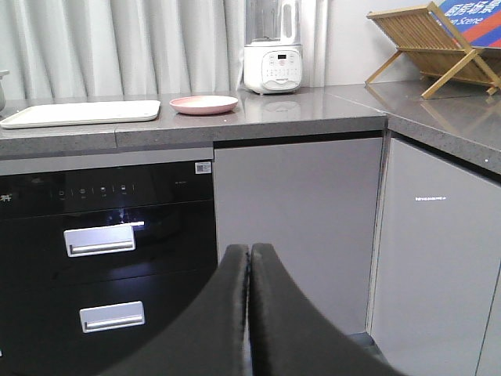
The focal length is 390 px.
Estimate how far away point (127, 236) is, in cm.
100.8
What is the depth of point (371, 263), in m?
1.18
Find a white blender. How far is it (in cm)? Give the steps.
Pixel: (274, 48)
Endpoints: (244, 47), (301, 47)
Span in pixels = 301 - 244 = 57 px
Physical span ≈ 20.3 cm
Depth = focal length * physical span / span in pixels = 390 * 20.3 / 57 = 138.9 cm
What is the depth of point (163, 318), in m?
1.12
